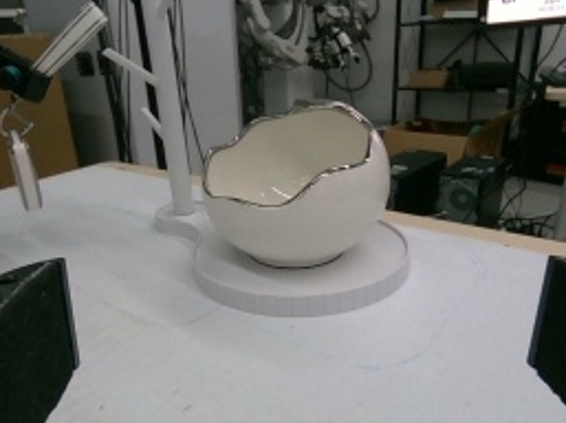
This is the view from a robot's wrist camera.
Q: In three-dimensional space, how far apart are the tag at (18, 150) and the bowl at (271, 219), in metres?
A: 0.230 m.
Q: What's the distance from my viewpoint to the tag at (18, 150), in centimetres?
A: 38.8 cm.
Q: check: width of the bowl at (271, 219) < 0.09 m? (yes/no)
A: No.
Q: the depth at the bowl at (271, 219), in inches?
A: 11.7 in.
